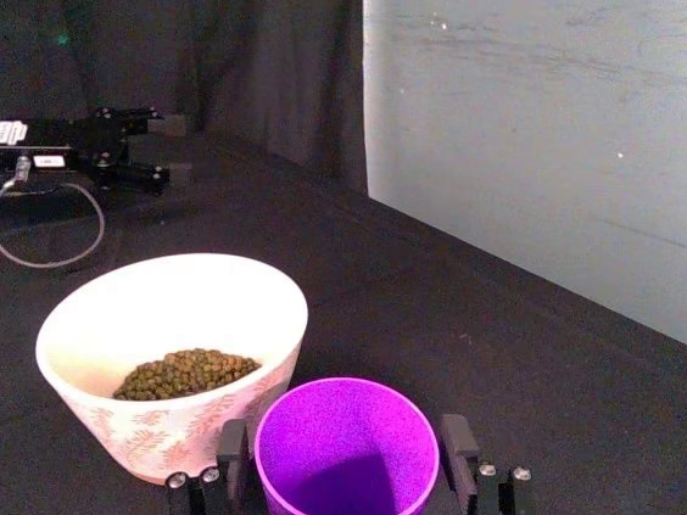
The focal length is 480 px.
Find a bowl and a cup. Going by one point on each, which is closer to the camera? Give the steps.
Bowl: pixel (150, 309), depth ~ 29.8 cm
Cup: pixel (345, 449), depth ~ 16.9 cm
Depths: 16.9 < 29.8
Closer: cup
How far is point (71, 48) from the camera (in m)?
0.75
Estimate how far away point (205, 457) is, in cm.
22.3
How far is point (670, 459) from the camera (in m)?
0.26
